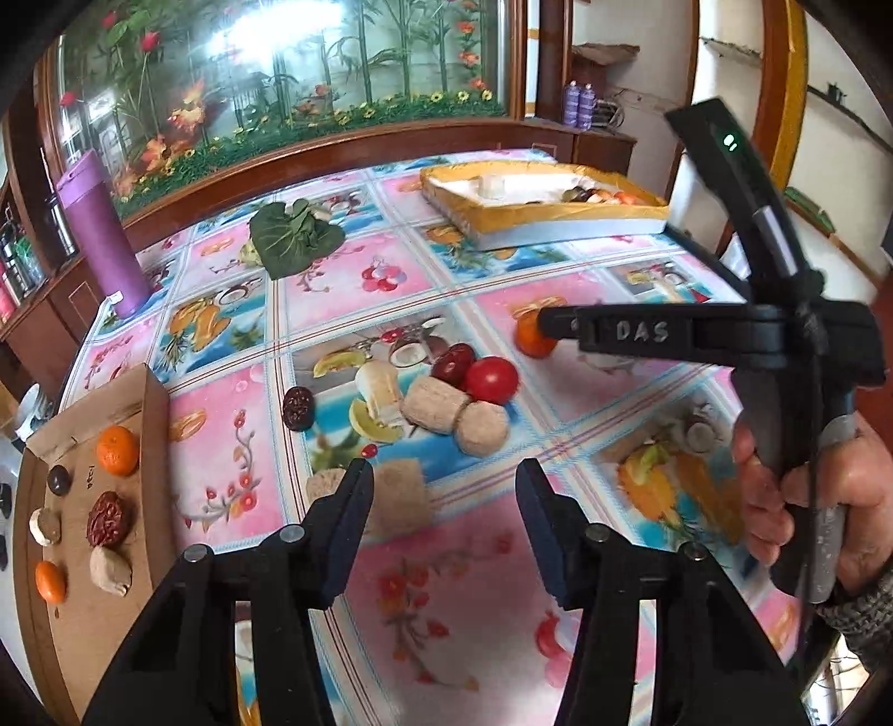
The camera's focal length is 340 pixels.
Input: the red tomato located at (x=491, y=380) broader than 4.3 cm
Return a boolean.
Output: false
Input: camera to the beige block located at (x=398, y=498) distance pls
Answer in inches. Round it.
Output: 5 in
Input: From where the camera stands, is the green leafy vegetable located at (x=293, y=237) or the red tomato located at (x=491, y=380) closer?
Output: the red tomato
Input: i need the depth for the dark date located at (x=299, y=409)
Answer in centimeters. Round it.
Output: 19 cm
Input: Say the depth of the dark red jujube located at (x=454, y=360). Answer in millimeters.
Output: 200 mm
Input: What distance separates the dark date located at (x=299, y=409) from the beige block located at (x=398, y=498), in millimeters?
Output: 88 mm
